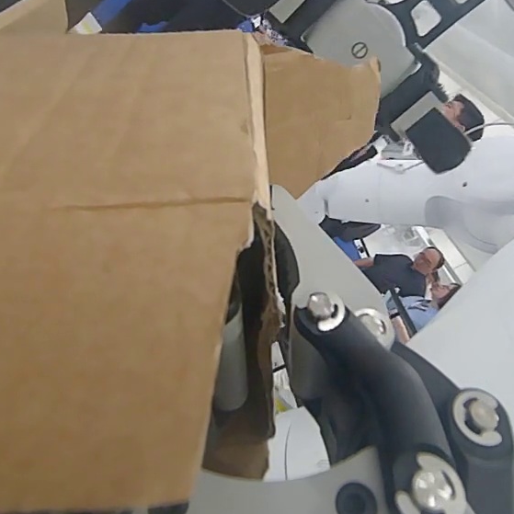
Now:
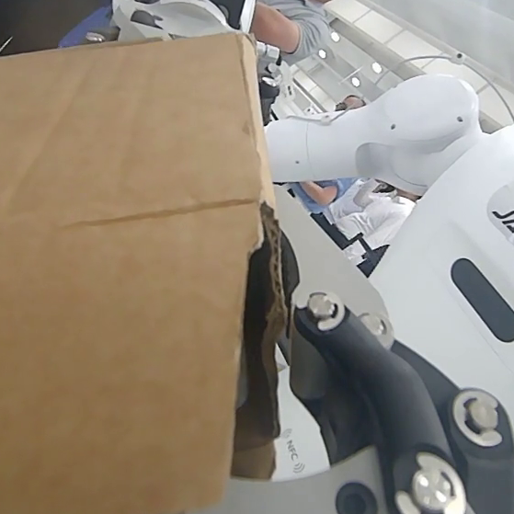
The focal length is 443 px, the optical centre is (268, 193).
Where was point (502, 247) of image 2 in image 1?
out of view
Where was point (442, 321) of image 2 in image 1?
[507, 379]
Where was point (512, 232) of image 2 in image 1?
out of view
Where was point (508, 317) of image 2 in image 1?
out of view
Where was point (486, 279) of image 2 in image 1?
out of view
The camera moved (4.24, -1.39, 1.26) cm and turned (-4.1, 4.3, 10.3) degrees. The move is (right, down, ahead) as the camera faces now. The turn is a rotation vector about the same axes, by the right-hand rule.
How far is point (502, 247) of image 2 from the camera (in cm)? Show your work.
Same point in image 1: out of view, so can't triangulate
Depth ~ 30.5 cm
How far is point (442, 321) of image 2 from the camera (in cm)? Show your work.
Same point in image 1: (507, 379)
Lens distortion: too large to triangulate
Depth ~ 33.6 cm
